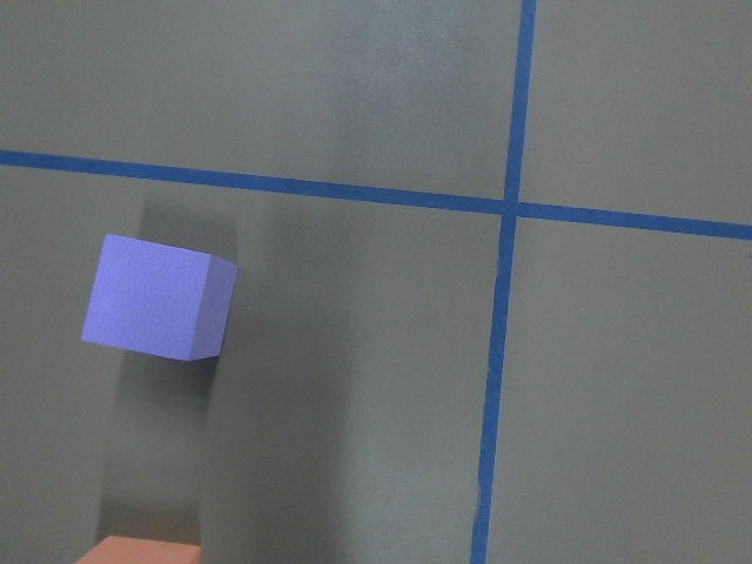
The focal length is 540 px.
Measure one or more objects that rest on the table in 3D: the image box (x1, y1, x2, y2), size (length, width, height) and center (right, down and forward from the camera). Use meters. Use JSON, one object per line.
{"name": "purple cube", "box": [82, 234, 237, 361], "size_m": [0.064, 0.059, 0.060], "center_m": [-0.124, 0.011, 0.327]}

